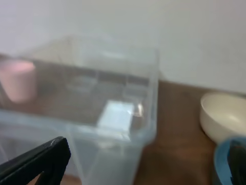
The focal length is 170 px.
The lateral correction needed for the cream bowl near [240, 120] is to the right.
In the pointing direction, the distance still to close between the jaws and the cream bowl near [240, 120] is 0.296 m.
